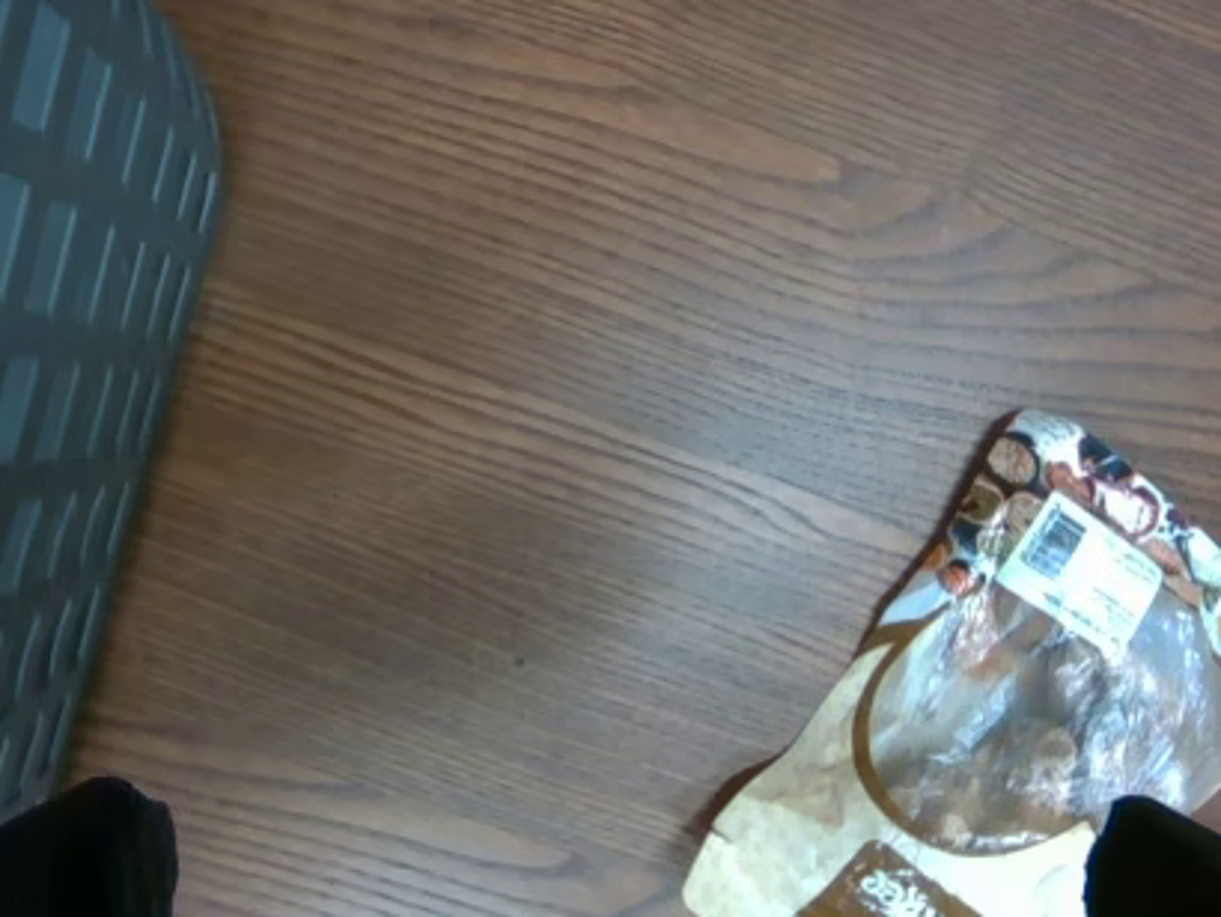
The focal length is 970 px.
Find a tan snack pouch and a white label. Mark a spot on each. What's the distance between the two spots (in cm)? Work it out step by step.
Tan snack pouch: pixel (1091, 662), depth ≈ 34.4 cm
White label: pixel (1079, 573), depth ≈ 34.7 cm
Offset across the image ≈ 3.2 cm
Depth offset = 34.7 − 34.4 = 0.3 cm
Distance = √(offset across the image² + depth offset²) = √(3.2² + 0.3²) = 3.2 cm
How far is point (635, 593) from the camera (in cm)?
37.3
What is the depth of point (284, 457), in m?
0.366
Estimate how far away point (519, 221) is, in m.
0.364
